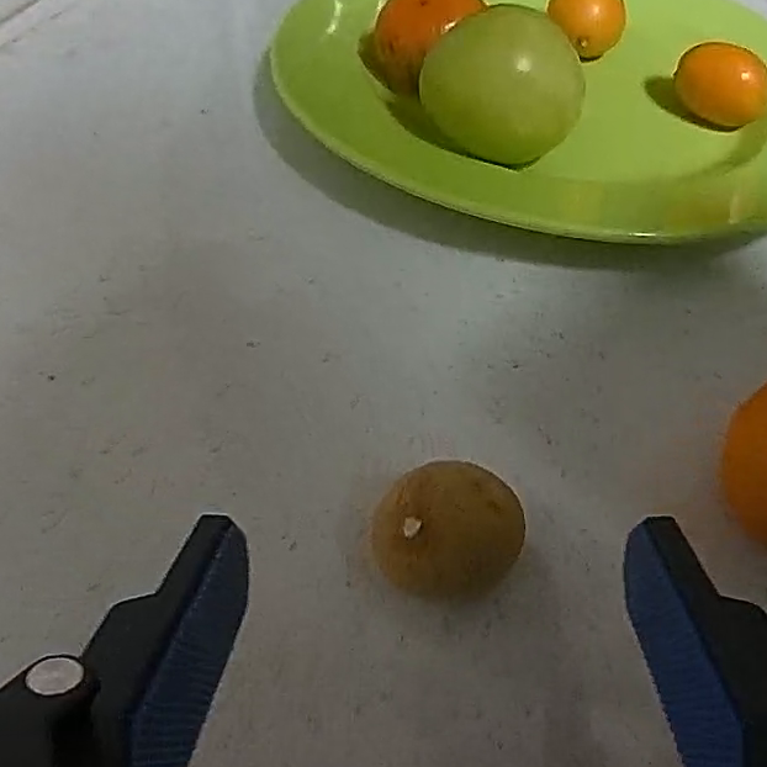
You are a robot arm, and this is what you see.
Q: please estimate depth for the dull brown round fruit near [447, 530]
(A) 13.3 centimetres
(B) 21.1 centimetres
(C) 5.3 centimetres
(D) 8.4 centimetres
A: A
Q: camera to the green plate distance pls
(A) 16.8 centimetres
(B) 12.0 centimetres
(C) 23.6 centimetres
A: C
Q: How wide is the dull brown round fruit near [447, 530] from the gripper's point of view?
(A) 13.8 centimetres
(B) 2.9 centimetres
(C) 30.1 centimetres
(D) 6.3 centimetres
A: B
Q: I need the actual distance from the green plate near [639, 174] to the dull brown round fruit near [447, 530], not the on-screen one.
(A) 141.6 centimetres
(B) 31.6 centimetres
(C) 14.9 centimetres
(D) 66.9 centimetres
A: C
